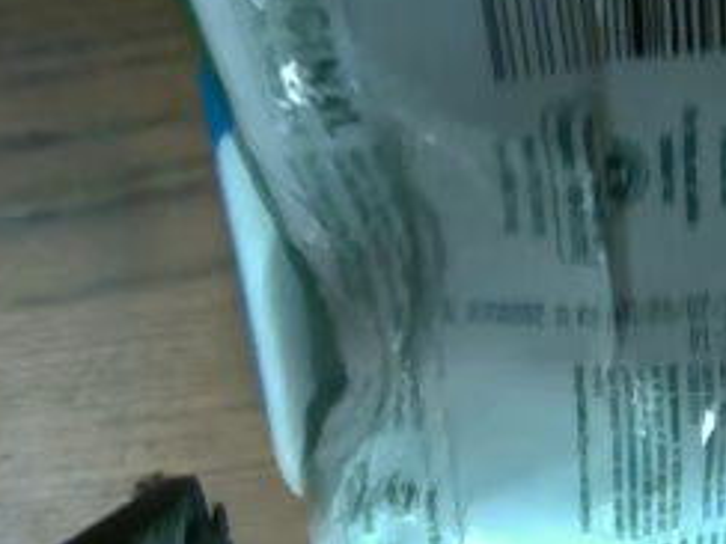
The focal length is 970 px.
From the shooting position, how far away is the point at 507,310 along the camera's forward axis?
0.274 feet

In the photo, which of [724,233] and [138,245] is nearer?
[724,233]

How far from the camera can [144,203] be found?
0.402 feet

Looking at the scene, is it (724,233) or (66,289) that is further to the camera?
(66,289)

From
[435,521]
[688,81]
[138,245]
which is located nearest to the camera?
[688,81]

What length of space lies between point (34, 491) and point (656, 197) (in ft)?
0.349

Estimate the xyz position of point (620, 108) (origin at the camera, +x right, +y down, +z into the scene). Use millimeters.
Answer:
(20, -13, 72)

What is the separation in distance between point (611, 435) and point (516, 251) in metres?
0.021

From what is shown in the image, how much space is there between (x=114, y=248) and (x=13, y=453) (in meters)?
0.038

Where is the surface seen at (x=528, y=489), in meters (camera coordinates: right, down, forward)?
(0.016, 0.021, 0.093)

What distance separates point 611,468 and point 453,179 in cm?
3.3

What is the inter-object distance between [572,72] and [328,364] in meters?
0.037

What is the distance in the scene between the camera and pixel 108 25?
11.3cm

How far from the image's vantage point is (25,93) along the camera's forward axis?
4.69 inches

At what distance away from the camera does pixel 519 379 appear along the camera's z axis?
0.087 meters

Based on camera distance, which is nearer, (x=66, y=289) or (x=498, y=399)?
(x=498, y=399)

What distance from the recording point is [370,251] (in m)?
0.084

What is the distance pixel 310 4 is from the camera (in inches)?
2.82

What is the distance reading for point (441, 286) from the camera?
8.4cm

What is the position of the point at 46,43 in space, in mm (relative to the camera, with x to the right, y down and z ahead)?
(-34, -26, 115)

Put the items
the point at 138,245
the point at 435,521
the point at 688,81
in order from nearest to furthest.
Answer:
the point at 688,81 → the point at 435,521 → the point at 138,245

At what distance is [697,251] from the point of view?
7.8 centimetres
